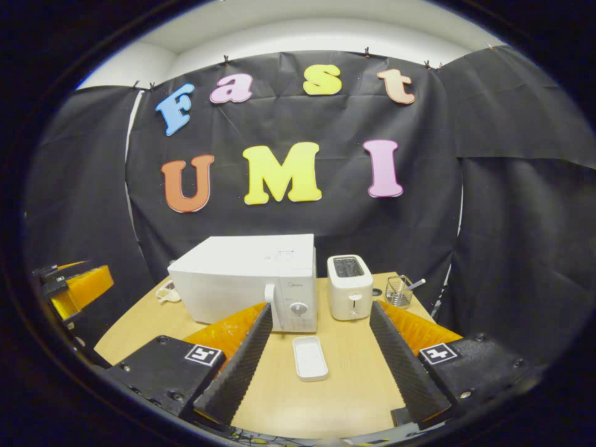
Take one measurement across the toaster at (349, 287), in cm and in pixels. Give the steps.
True size ≈ 12.8 cm
Edges: (328, 288), (372, 286)
Size in pixels = √((372 - 328)² + (288 - 286)²) = 44 px
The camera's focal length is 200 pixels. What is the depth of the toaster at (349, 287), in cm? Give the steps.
Distance = focal length × true size / size in pixels = 200 × 12.8 / 44 = 58.2 cm
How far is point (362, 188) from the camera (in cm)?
87.6
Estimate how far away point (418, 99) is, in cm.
72.2
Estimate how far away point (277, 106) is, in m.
0.775
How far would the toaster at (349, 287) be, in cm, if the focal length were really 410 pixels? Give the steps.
Distance = focal length × true size / size in pixels = 410 × 12.8 / 44 = 119.3 cm
